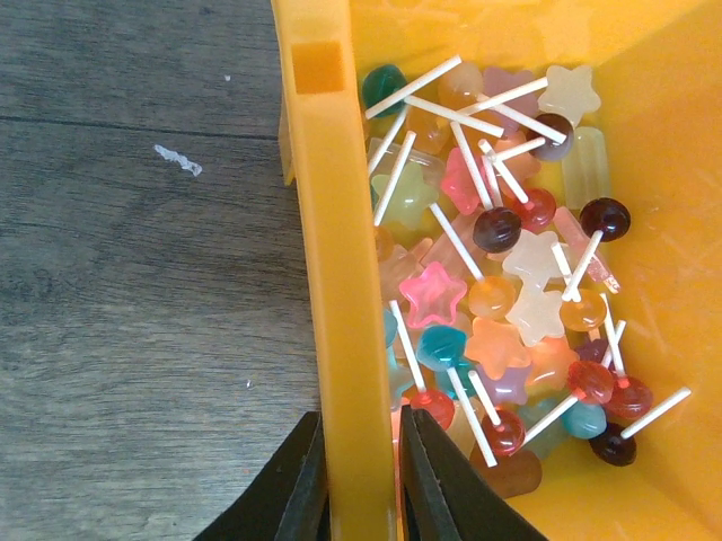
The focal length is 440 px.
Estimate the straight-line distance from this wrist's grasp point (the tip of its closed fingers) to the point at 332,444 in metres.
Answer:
0.03

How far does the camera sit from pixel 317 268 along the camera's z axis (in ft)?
0.21

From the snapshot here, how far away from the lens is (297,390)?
0.14 meters

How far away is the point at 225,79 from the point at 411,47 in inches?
2.23

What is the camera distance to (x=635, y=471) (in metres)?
0.15

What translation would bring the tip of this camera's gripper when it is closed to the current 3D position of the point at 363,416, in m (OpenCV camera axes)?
(-0.001, -0.013, -0.029)

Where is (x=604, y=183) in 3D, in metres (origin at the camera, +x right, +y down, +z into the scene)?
(0.081, -0.031, 0.150)

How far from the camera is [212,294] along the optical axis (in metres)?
0.14

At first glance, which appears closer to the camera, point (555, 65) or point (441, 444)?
point (441, 444)

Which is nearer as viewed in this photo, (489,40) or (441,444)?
(441,444)

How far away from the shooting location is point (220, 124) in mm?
134

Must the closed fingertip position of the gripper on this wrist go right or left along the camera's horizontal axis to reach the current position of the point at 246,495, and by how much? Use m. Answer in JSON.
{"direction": "left", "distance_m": 0.017}

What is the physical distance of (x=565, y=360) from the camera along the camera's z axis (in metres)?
0.15

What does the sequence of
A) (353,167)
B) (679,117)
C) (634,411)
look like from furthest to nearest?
(634,411) → (679,117) → (353,167)

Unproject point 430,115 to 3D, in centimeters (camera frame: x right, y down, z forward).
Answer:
(1.9, -4.7, 13.1)

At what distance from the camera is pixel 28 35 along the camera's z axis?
124 mm

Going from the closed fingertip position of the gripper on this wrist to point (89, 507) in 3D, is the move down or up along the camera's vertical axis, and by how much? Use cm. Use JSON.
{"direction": "down", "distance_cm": 3.7}

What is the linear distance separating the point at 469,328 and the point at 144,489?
11.4 centimetres

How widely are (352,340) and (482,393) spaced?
0.08 m

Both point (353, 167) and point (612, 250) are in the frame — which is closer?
point (353, 167)

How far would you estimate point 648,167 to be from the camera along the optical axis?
0.443ft

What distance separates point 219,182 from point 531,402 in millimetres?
125

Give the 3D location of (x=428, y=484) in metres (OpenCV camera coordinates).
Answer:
(0.009, 0.030, 0.062)

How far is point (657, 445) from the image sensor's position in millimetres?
143

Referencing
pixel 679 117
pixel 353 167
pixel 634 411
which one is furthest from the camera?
pixel 634 411

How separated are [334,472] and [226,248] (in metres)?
0.09

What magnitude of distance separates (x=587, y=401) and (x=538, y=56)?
0.366 ft
